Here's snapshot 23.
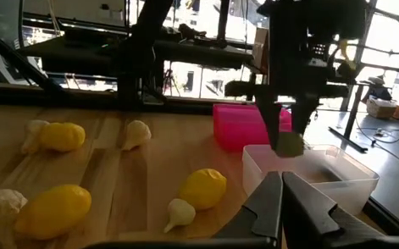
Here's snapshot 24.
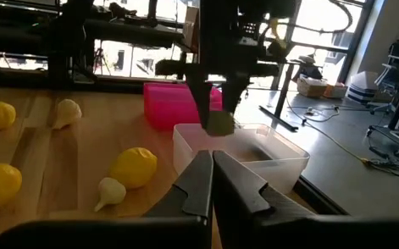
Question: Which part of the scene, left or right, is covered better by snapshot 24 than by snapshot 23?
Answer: right

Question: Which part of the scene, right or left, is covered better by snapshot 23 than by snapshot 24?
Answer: left

